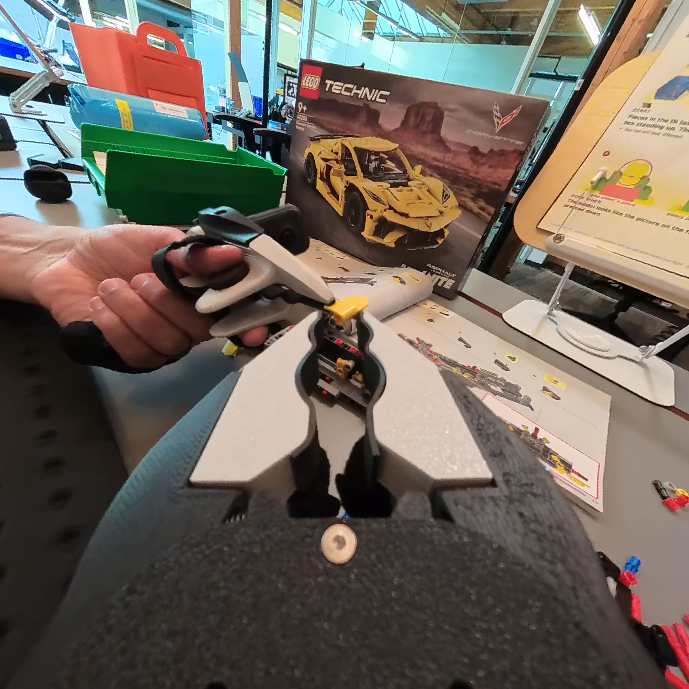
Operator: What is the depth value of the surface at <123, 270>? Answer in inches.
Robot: Approximately 7.8 inches
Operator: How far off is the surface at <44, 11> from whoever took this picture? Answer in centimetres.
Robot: Approximately 233.7 centimetres
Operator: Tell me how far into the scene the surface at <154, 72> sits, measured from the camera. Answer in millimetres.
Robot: Approximately 1021 millimetres
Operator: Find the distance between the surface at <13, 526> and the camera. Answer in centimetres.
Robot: Approximately 13.1 centimetres
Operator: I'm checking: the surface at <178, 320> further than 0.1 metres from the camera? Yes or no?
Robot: Yes
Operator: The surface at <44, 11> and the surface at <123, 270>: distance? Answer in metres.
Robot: Approximately 4.090 metres
